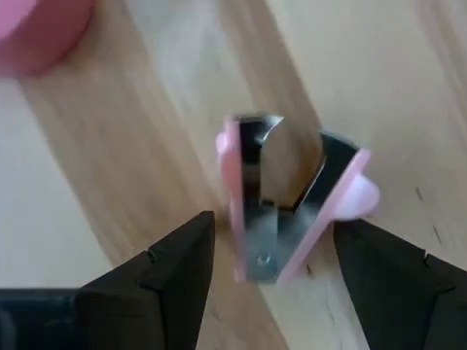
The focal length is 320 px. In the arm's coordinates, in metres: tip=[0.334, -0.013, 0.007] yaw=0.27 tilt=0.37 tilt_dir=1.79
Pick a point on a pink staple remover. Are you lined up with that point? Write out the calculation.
Pink staple remover: at (277, 232)
Where the gripper would land: (277, 232)
Gap right in the image ≈ -0.002 m
Gap up in the image ≈ 0.001 m
Image right, in the arm's axes = (cos(yaw), sin(yaw)) = (cos(0.27), sin(0.27)) = (0.964, 0.267)
Image up, in the arm's axes = (-sin(yaw), cos(yaw)) = (-0.267, 0.964)
Move = gap right × image right + gap up × image up = -0.002 × (0.964, 0.267) + 0.001 × (-0.267, 0.964) = (-0.002, 0.000) m
Goal = tip + move = (0.334, -0.013) + (-0.002, 0.000) = (0.332, -0.013) m
Distance to move = √((-0.002)² + 0.000²) = 0.002 m
Lined up (within 0.02 m)? 0.002 < 0.02, so yes
